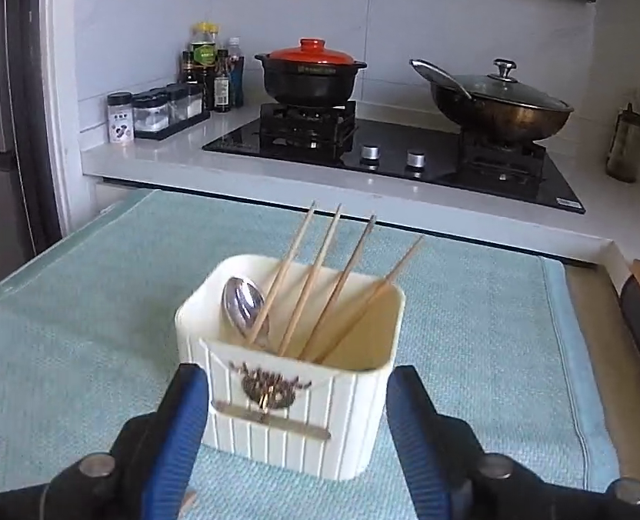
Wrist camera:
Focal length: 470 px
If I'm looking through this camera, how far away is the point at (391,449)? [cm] 39.9 cm
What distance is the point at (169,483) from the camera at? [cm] 8.0 cm
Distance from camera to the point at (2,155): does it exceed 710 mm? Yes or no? Yes
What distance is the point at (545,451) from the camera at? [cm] 38.6 cm
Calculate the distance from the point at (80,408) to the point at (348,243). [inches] 18.1 in
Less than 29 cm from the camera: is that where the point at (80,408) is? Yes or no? No
